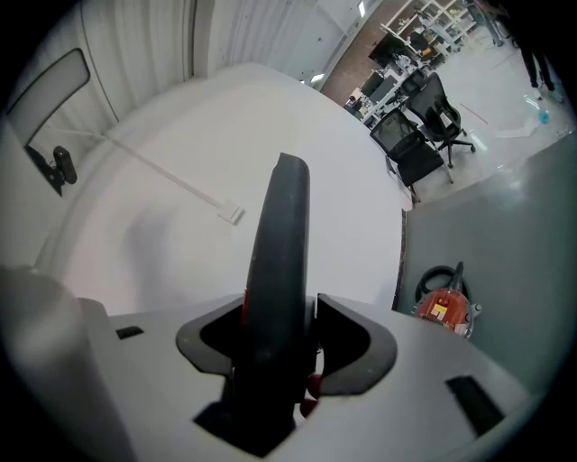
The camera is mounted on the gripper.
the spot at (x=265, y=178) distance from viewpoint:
70 centimeters
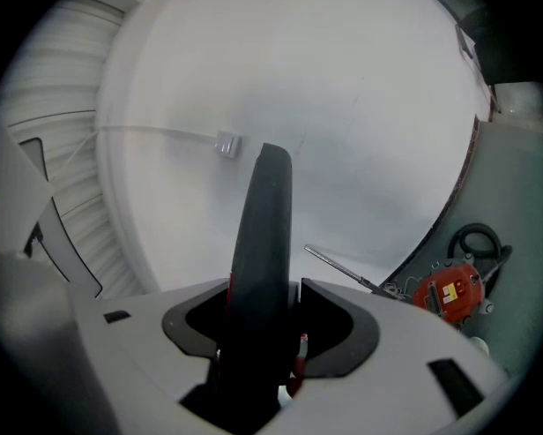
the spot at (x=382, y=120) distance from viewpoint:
36 centimeters
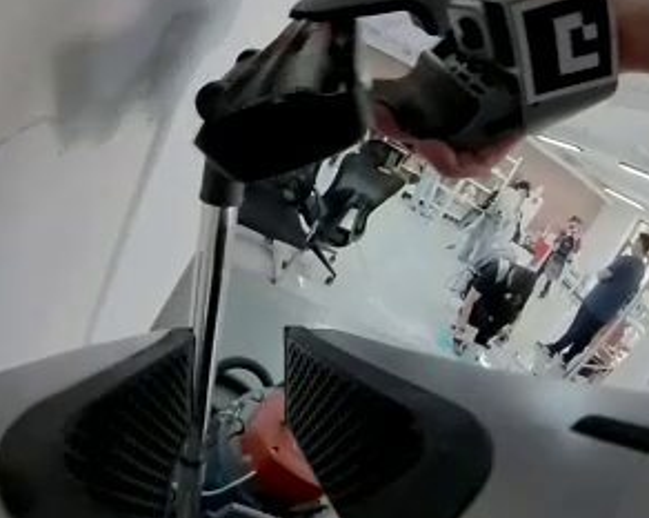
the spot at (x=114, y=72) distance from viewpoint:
12 centimeters
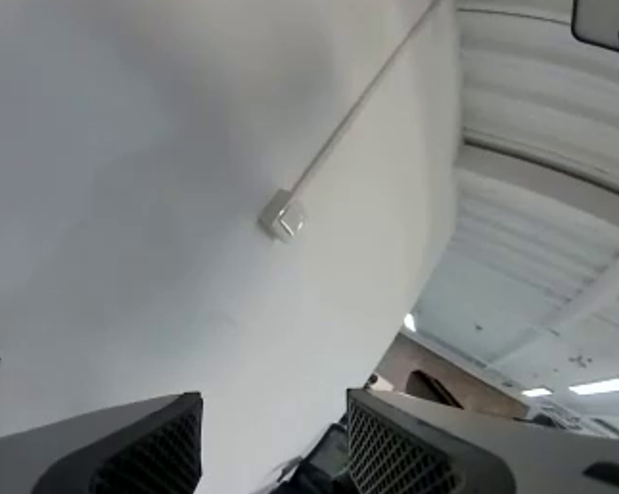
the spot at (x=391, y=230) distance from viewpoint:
129 centimeters
